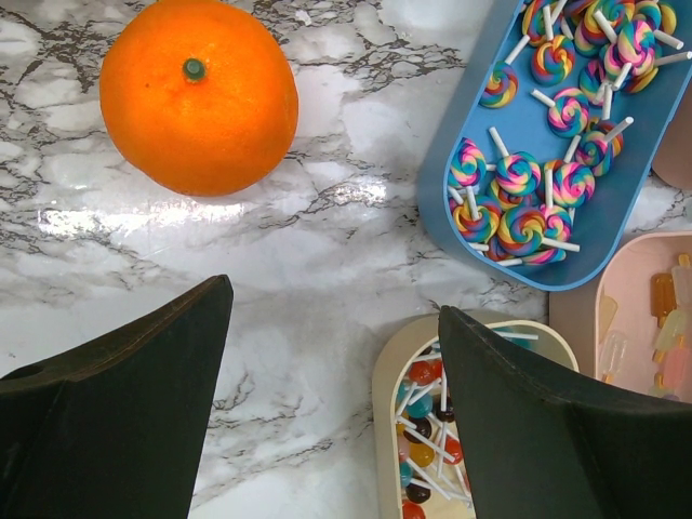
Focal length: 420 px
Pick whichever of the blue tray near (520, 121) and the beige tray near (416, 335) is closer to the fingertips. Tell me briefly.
I'd say the beige tray.
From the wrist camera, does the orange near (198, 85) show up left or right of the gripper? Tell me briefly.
Left!
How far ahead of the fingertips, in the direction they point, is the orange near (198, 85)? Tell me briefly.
The orange near (198, 85) is 5.6 centimeters ahead.
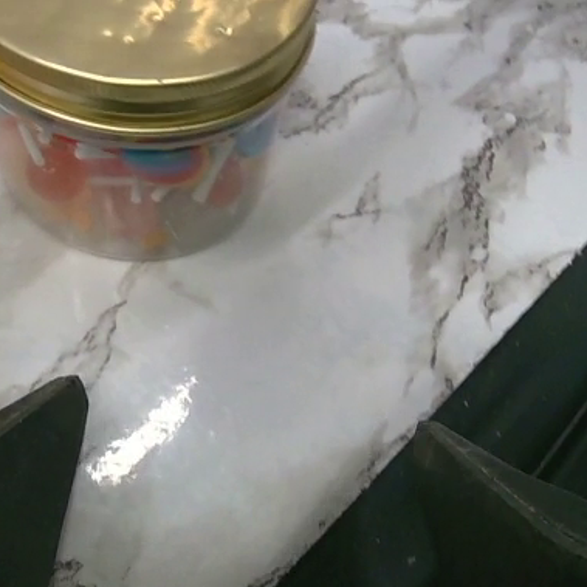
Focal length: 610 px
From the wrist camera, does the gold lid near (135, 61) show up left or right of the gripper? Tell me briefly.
Left!
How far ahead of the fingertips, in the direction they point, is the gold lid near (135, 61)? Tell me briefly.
The gold lid near (135, 61) is 3.6 centimeters ahead.
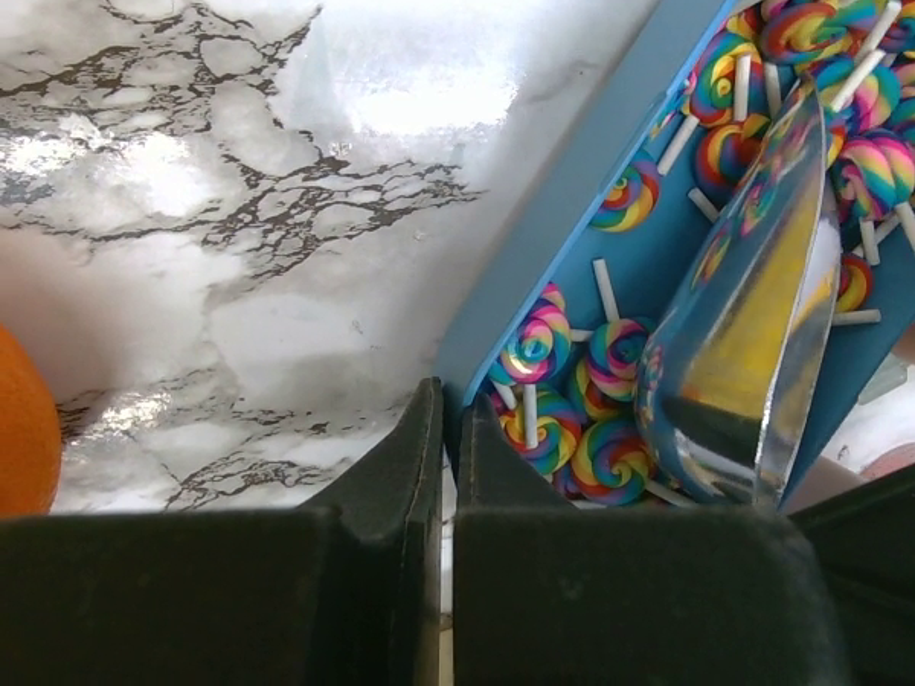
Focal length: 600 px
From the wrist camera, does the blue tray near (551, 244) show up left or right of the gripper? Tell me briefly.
Right!
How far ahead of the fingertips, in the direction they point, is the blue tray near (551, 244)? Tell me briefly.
The blue tray near (551, 244) is 1.9 centimeters ahead.
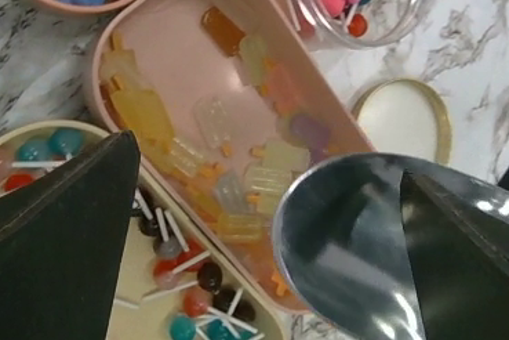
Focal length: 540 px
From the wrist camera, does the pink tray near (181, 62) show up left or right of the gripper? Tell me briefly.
Left!
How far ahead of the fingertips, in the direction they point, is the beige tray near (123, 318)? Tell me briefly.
The beige tray near (123, 318) is 1.5 centimeters ahead.
